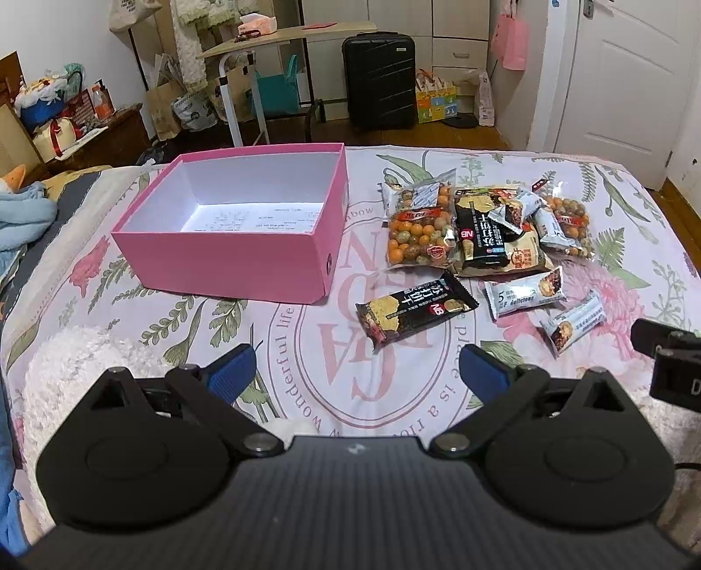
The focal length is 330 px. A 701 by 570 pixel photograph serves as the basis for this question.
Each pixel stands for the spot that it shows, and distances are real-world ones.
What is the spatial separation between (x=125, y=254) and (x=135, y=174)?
20.18 inches

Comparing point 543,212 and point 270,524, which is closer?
point 270,524

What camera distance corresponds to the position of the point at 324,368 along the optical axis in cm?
33.5

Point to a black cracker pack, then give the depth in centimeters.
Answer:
[416,309], 35.7 centimeters

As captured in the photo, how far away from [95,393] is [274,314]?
12.43 inches

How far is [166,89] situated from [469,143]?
1.68 m

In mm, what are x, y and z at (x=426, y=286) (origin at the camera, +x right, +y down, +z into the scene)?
(86, 19, 381)

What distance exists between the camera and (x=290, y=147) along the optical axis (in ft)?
1.50

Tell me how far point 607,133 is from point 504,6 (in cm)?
80.8

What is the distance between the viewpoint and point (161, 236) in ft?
1.09

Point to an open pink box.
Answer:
[228, 259]

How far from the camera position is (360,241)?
1.515 feet

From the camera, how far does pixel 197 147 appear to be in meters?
1.66

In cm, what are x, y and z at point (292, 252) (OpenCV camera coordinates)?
(-6.3, -1.8, 32.9)

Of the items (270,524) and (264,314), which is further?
(264,314)

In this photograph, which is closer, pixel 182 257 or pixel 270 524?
pixel 270 524

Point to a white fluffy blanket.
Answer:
(88, 360)

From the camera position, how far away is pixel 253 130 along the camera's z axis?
1.42 meters

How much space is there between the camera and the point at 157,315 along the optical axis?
393 millimetres

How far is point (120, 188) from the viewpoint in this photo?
2.242 feet
